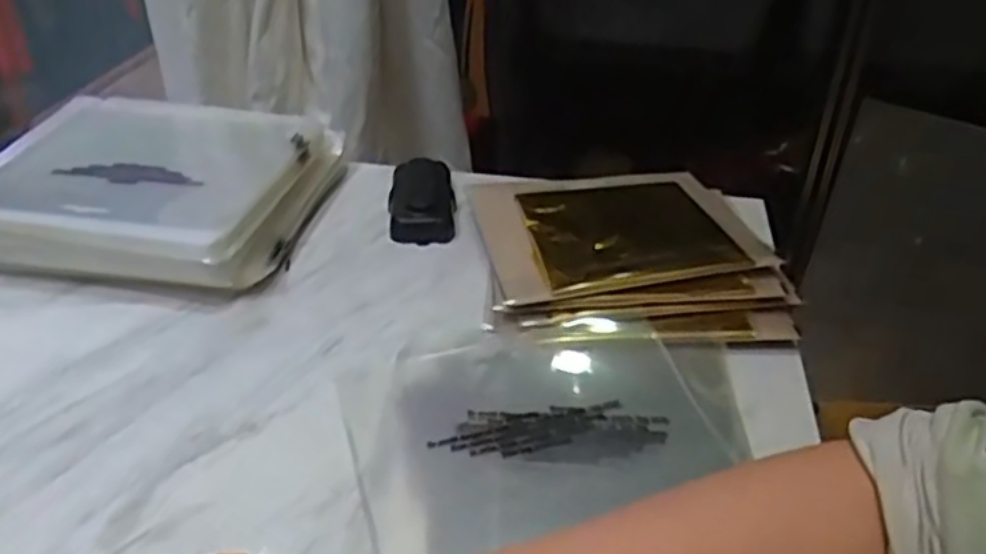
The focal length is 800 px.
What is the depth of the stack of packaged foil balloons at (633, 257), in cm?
59.1
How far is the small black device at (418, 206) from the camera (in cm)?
65.6
